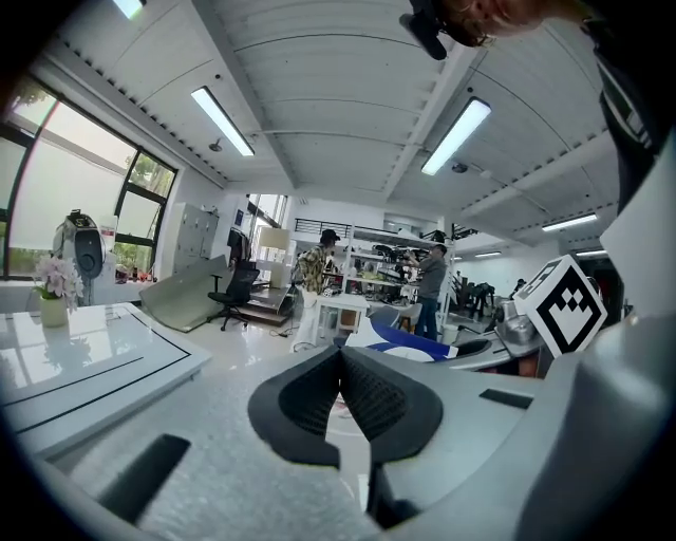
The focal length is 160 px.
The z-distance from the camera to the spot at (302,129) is 1.72 m.
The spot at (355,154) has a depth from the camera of 2.15 m.
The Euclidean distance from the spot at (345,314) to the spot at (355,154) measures 2.56 m.
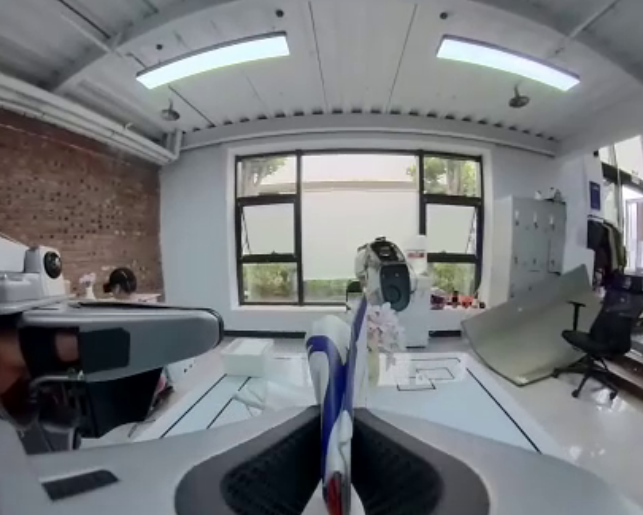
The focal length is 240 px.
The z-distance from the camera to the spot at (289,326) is 3.17 m.
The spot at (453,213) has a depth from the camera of 3.16 m.
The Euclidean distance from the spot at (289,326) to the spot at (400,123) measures 3.01 m.
